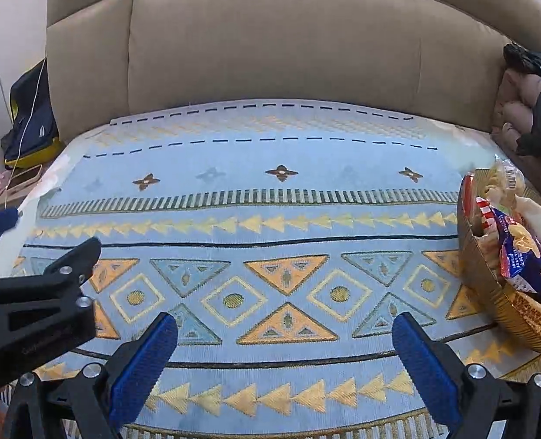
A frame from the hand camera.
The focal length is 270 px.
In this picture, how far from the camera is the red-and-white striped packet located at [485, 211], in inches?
9.3 inches
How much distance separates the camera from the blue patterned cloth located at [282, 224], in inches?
11.7 inches
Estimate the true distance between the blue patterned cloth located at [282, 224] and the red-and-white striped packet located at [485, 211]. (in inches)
9.4 inches
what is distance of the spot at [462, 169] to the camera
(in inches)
15.5 inches
